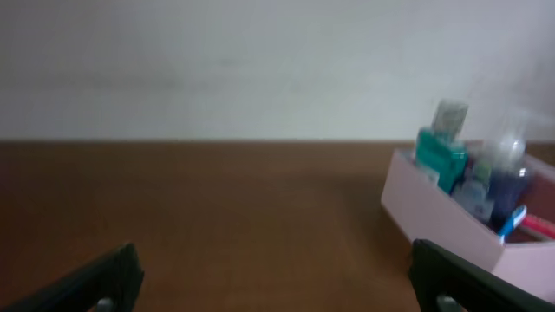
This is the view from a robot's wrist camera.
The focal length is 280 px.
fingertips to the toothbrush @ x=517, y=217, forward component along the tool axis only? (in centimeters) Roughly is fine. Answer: 22
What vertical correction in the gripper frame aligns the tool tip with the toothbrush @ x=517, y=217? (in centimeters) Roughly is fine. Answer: down: 16
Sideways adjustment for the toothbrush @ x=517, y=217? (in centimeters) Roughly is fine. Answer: right: 31
